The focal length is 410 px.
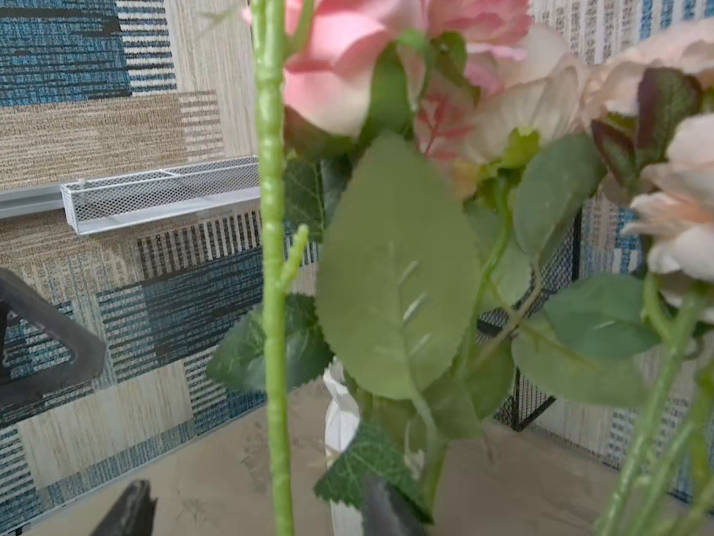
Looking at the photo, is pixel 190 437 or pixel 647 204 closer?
pixel 647 204

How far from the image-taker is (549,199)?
7.15 inches

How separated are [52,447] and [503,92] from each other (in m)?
0.692

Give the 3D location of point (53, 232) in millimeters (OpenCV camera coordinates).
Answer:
(-414, -46, 491)

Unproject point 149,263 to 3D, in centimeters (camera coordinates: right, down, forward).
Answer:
(-32.2, -0.6, 59.3)

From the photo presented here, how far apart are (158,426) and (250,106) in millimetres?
529

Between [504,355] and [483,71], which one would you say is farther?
[504,355]

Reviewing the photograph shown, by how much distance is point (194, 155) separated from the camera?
2.020 ft

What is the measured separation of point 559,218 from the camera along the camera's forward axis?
0.597 ft

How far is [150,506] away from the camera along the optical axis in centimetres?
8.3

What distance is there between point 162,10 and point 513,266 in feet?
1.986

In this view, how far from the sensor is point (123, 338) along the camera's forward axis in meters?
0.581

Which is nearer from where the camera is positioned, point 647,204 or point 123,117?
point 647,204

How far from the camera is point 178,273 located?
2.059 feet

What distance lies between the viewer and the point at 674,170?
15.0cm

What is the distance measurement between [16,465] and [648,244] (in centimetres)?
72.3

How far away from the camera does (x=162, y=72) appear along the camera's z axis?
1.843 feet
